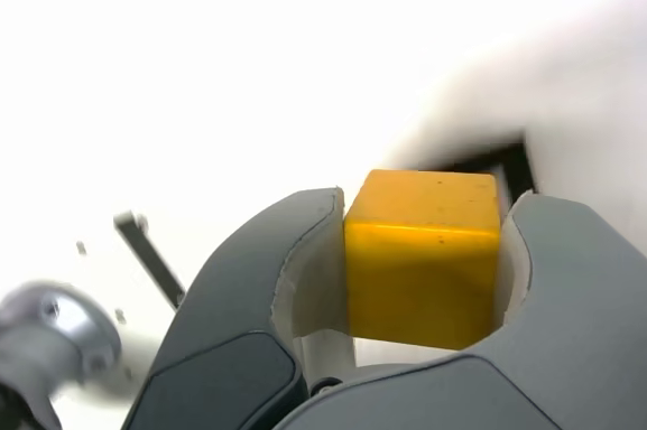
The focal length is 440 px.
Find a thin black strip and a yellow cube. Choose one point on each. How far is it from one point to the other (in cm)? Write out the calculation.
Thin black strip: pixel (126, 224), depth ≈ 32.4 cm
Yellow cube: pixel (419, 227), depth ≈ 10.4 cm
Gap across the image ≈ 18.0 cm
Depth gap = 32.4 - 10.4 = 22.0 cm
Distance = sqrt(gap across the image^2 + depth gap^2) = sqrt(18.0^2 + 22.0^2) = 28.4 cm
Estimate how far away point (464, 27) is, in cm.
23.3
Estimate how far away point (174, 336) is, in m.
0.076
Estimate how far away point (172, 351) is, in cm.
7.3
